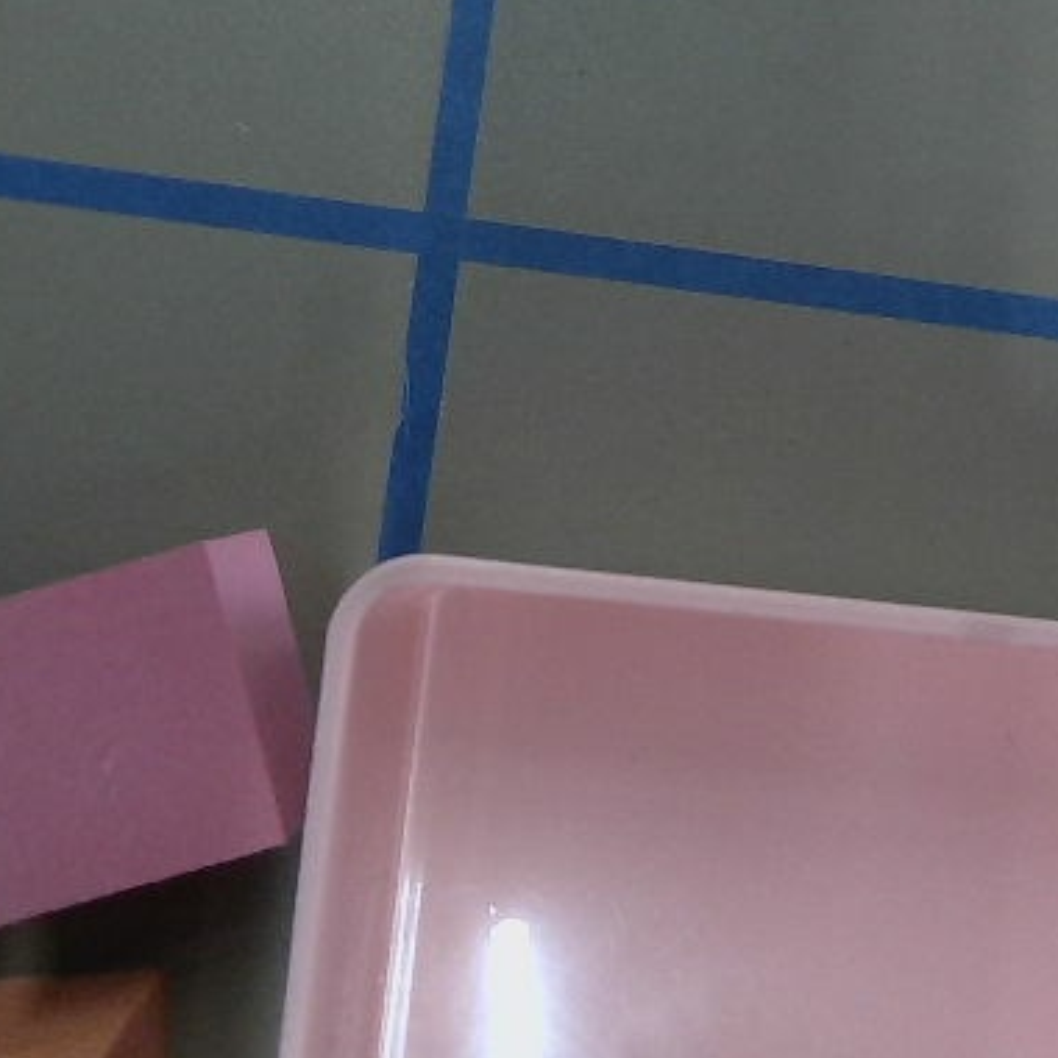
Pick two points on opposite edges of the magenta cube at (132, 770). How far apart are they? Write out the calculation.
Real size ≈ 6.0 cm
Endpoints: (79, 577), (163, 881)
Size in pixels = √((163 − 79)² + (881 − 577)²) = 315 px
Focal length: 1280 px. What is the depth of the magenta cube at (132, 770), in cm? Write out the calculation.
Distance from the camera = focal length × real size / size in pixels = 1280 × 6.0 / 315 = 24.4 cm
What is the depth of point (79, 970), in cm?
30.0
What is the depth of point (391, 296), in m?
0.305
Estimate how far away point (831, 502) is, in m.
0.312
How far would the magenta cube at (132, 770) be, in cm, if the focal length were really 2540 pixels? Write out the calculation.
Distance from the camera = focal length × real size / size in pixels = 2540 × 6.0 / 315 = 48.4 cm
